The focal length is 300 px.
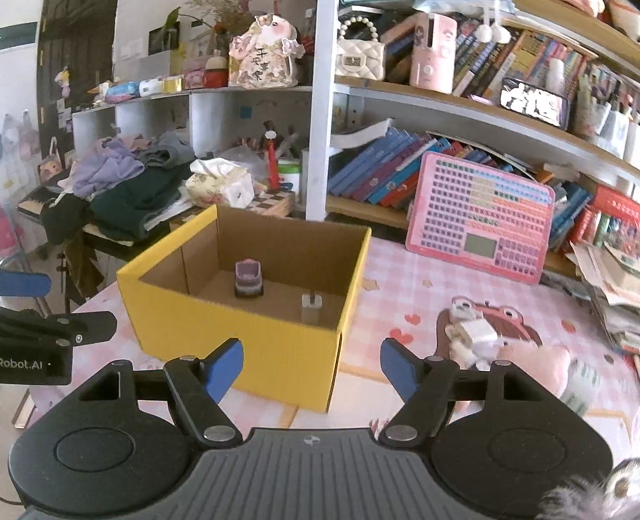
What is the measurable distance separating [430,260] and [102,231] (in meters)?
0.70

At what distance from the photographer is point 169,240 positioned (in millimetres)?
351

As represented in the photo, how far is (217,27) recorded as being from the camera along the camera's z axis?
0.74 m

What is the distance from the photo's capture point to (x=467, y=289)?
1.694 feet

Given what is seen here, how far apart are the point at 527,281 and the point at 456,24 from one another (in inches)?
21.38

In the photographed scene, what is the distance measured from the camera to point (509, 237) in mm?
560

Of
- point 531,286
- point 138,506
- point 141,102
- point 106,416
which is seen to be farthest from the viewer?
point 141,102

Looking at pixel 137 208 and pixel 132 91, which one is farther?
pixel 132 91

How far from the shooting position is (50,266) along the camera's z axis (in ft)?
5.11

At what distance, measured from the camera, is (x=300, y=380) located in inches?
10.67

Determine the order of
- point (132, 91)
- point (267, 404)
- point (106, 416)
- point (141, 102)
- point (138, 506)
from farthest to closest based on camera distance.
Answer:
point (141, 102) > point (132, 91) > point (267, 404) > point (106, 416) > point (138, 506)

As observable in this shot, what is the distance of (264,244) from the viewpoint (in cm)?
45.9

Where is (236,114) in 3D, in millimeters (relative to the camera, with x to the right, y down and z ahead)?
(-280, -498, 949)

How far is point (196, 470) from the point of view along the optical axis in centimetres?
4.2

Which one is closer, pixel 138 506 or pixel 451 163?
pixel 138 506

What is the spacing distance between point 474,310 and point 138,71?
4.734 feet

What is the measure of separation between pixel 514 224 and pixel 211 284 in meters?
0.60

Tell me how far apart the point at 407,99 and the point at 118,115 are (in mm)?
961

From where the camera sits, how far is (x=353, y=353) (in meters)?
0.37

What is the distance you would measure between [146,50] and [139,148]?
68.8cm

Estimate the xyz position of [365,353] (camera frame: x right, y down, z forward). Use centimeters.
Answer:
(5.8, 11.6, 37.3)

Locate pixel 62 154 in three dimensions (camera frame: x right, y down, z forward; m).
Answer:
(-1.721, -0.738, 1.452)

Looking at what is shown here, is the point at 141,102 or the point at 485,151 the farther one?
the point at 141,102
